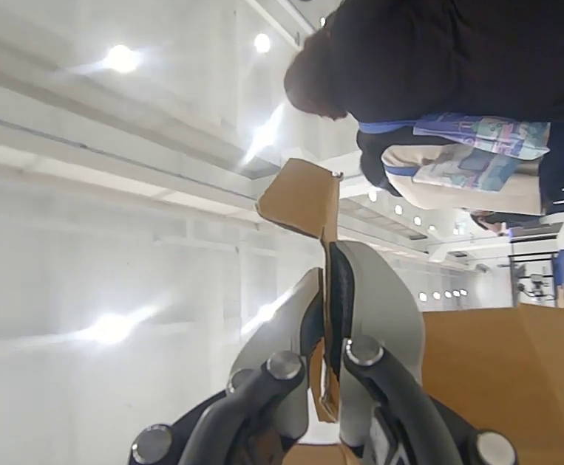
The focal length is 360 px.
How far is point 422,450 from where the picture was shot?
5.9cm

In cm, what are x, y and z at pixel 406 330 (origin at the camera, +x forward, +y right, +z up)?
(9.0, 3.5, -2.5)

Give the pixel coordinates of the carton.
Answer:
(541, 402)

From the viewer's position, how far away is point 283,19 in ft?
15.08

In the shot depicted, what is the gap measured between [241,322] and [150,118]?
284.5 cm

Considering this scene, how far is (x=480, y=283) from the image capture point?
7005mm

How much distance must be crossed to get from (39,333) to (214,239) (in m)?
2.35

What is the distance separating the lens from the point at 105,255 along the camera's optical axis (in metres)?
4.18

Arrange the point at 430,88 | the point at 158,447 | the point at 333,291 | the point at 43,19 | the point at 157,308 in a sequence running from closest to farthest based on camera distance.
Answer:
the point at 158,447 → the point at 333,291 → the point at 430,88 → the point at 43,19 → the point at 157,308

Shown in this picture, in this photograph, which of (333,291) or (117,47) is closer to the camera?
(333,291)

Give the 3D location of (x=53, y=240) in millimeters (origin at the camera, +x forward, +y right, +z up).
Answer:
(3905, -2373, -61)

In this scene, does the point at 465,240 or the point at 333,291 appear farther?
the point at 465,240

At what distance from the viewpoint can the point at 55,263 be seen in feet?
12.62

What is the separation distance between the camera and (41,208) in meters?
3.91

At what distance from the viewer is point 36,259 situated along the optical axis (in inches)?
147.60

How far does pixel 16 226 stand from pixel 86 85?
1.63m

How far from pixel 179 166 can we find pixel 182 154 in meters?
0.19

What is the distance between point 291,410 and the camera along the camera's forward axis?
82 mm
